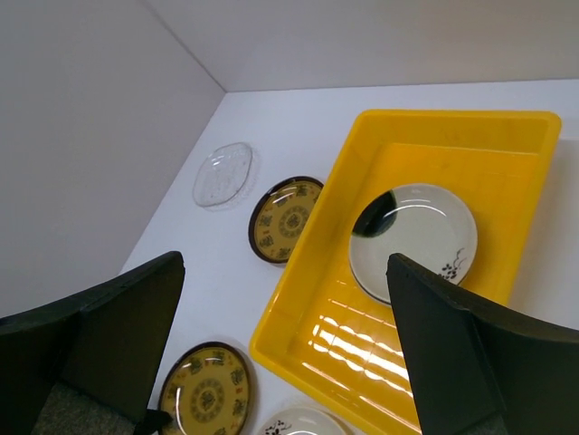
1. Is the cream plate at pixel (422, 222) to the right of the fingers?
yes
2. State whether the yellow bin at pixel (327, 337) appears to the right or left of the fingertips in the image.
right
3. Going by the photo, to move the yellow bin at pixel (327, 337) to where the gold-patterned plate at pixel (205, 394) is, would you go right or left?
left
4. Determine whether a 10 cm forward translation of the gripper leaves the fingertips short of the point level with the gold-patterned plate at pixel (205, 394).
no
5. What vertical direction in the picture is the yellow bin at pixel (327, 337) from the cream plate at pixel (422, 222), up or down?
down
